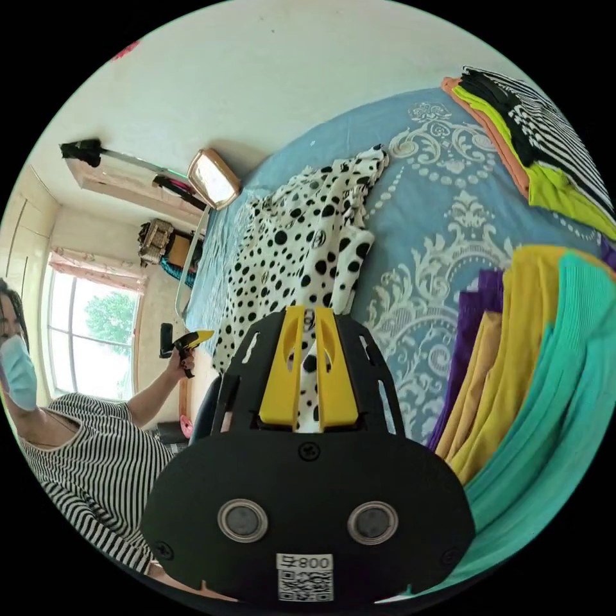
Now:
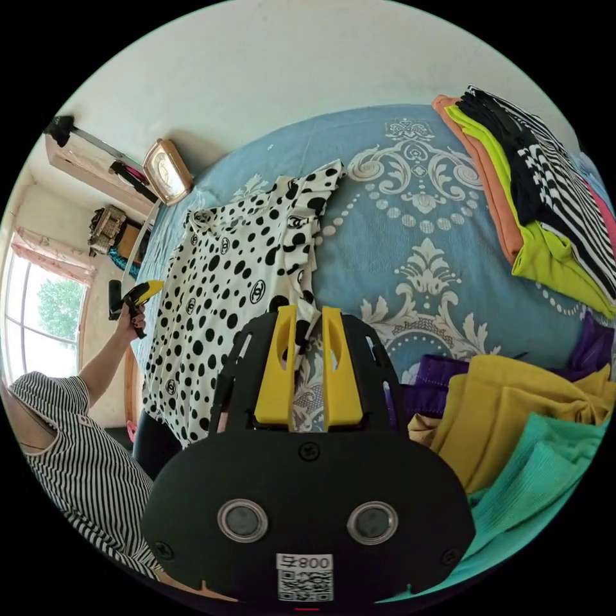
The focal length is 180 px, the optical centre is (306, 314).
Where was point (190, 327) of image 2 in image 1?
[265, 293]
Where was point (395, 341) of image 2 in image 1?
[456, 264]
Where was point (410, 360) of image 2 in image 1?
[471, 277]
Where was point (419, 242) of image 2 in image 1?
[458, 193]
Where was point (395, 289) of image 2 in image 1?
[447, 227]
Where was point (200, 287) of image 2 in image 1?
[272, 261]
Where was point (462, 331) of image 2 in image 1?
[504, 250]
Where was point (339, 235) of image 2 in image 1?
[395, 198]
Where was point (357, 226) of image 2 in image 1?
[408, 190]
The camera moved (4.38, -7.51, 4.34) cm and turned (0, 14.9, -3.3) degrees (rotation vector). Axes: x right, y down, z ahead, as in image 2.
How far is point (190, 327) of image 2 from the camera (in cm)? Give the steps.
Same point in image 1: (265, 293)
Lens distortion: too large to triangulate
Depth by eye ≈ 32.1 cm
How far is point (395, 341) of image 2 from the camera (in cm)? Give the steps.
Same point in image 1: (456, 264)
Lens distortion: too large to triangulate
Depth by eye ≈ 15.9 cm
